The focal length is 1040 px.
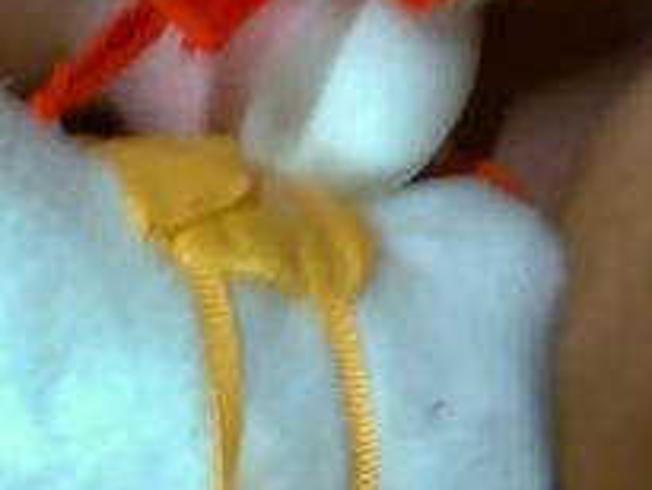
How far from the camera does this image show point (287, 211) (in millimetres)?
120

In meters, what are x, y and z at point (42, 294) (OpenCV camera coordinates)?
(-0.026, 0.005, 0.094)

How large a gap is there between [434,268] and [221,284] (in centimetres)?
3.6

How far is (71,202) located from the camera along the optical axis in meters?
0.100

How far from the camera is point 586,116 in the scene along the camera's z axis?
183 mm

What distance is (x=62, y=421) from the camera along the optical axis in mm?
95

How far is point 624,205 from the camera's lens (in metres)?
0.140

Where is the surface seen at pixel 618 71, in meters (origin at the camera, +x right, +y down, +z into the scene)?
(0.045, -0.028, 0.180)

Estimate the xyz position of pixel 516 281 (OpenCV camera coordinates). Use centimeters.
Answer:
(2.3, 0.4, 14.1)

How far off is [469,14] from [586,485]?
62 mm

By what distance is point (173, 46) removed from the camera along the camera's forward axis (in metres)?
0.139

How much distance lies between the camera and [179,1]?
111 mm

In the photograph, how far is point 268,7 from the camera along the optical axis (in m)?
0.133

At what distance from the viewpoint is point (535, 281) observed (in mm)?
143

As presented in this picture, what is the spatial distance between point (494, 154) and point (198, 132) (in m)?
0.064
